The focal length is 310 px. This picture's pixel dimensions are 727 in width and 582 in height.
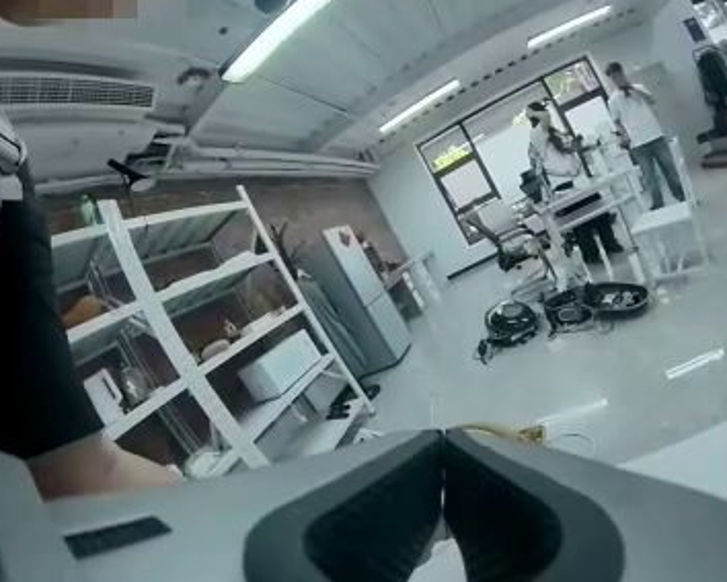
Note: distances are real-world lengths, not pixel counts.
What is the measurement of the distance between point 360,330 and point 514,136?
3460 millimetres

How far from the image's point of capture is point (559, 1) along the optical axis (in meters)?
2.090

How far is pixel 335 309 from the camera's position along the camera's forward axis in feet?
9.881

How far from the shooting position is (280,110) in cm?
297.8

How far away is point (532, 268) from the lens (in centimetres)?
335.3

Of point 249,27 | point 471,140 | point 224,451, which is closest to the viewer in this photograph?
point 224,451

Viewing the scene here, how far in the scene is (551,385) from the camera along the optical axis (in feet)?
4.552

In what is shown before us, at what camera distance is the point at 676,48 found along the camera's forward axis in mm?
2336

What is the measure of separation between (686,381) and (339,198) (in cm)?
444.3

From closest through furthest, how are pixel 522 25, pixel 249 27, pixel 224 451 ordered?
1. pixel 224 451
2. pixel 249 27
3. pixel 522 25

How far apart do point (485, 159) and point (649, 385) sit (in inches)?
156.59

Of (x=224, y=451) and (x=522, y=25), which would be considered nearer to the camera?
(x=224, y=451)

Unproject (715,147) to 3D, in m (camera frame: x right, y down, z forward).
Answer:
(4.984, -2.196, 2.408)

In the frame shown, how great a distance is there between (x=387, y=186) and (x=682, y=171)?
13.347 feet

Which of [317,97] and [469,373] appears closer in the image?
[469,373]

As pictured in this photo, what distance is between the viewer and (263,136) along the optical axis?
10.847 ft

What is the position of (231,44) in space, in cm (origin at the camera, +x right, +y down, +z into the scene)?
(-101.5, -166.3, 184.0)

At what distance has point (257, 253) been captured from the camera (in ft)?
7.794

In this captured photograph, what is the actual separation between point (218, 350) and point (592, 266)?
3016 mm

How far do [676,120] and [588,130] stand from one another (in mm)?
1437

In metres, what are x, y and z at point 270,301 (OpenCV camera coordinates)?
(-0.851, 0.093, 2.894)

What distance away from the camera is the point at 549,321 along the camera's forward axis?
1916 millimetres
